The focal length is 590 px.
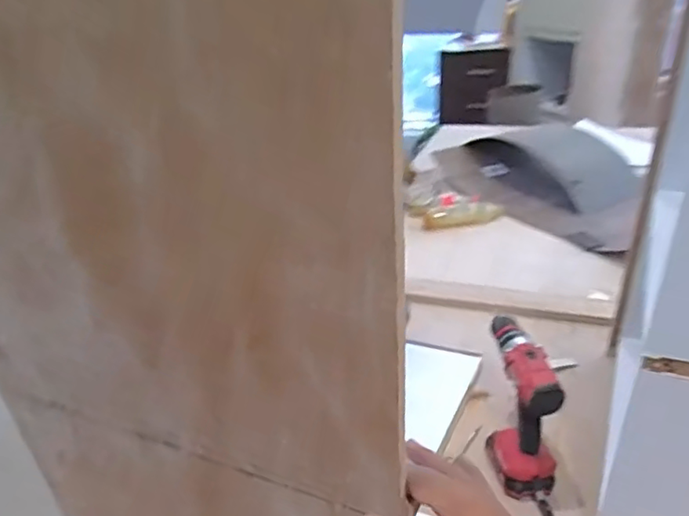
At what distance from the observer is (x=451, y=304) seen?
1284 millimetres

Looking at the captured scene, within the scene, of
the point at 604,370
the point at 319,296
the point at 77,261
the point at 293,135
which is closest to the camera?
the point at 293,135

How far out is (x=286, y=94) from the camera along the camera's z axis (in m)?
0.32

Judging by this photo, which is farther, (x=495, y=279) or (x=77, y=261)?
(x=495, y=279)

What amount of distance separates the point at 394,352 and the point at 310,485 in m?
0.18

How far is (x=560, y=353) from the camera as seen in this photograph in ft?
3.68

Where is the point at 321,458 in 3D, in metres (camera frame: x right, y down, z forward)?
(-0.018, 0.160, 0.447)

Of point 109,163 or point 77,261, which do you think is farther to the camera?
point 77,261

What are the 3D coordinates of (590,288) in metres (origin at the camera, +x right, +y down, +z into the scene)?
(0.532, 0.074, 1.293)

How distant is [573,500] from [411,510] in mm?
503

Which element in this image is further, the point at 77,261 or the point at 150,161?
the point at 77,261

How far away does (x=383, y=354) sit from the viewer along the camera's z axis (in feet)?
1.21

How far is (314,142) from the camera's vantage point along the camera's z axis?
0.32 m

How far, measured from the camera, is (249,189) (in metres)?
0.36

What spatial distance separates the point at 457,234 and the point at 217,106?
3.927ft

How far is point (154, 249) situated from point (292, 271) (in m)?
0.12

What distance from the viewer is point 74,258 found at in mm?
468

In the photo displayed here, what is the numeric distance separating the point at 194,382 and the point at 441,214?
4.377 feet

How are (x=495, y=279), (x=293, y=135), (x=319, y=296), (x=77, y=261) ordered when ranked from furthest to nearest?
(x=495, y=279)
(x=77, y=261)
(x=319, y=296)
(x=293, y=135)

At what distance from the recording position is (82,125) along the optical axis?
0.40 metres

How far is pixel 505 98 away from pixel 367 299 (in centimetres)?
255.2

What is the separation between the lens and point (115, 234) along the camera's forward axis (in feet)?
1.43

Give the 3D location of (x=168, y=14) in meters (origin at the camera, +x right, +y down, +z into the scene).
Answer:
(-0.094, -0.127, 0.332)
